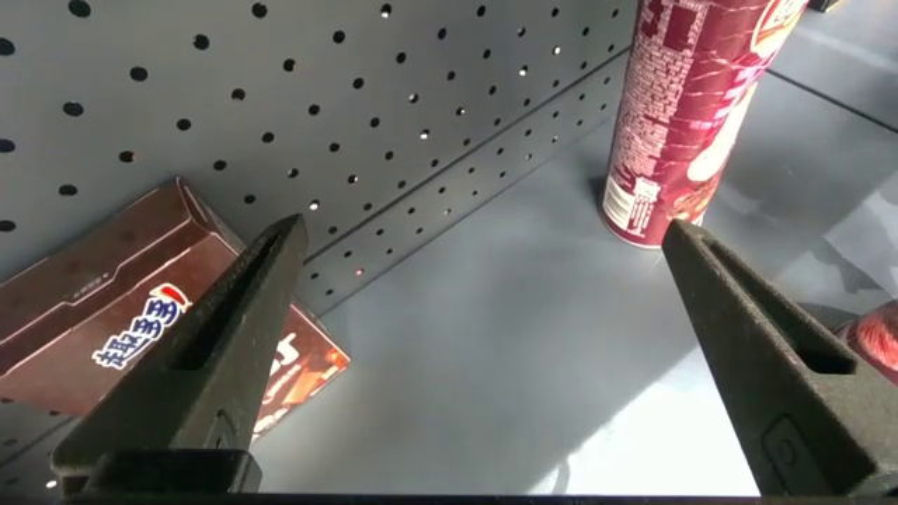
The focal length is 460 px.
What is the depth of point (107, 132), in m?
0.17
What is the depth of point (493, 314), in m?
0.29
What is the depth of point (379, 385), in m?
0.28
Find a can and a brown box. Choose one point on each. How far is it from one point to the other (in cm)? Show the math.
Can: at (706, 42), depth ≈ 18.0 cm
Brown box: at (91, 303), depth ≈ 16.7 cm
Gap in the image plane ≈ 25.4 cm
Depth gap = 18.0 - 16.7 = 1.3 cm
Total distance = √(gap in the image plane² + depth gap²) = √(25.4² + 1.3²) = 25.4 cm
